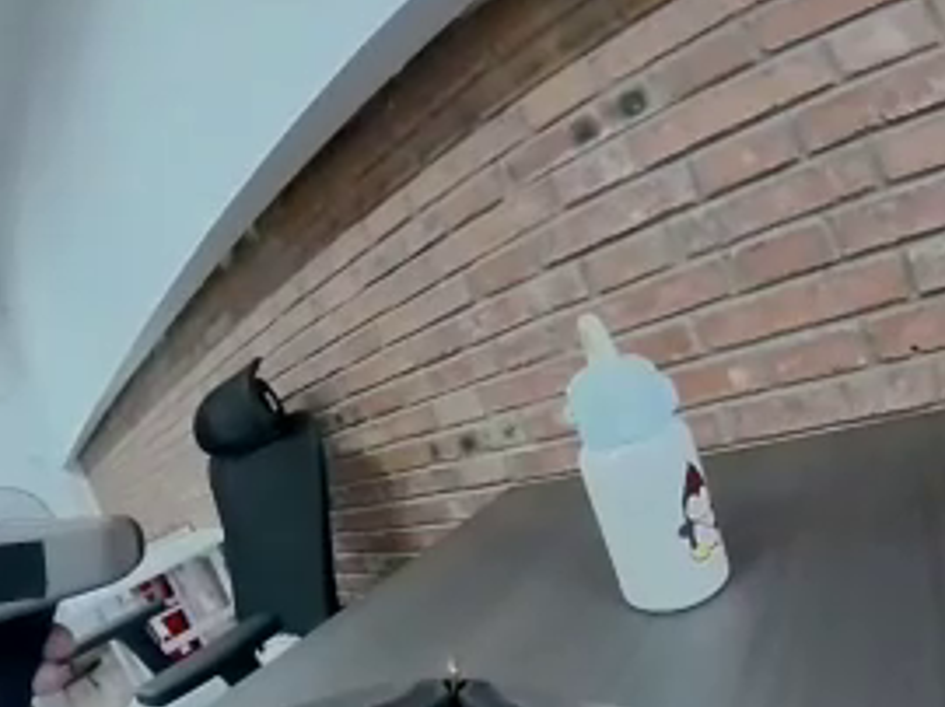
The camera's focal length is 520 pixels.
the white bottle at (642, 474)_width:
8.1 centimeters
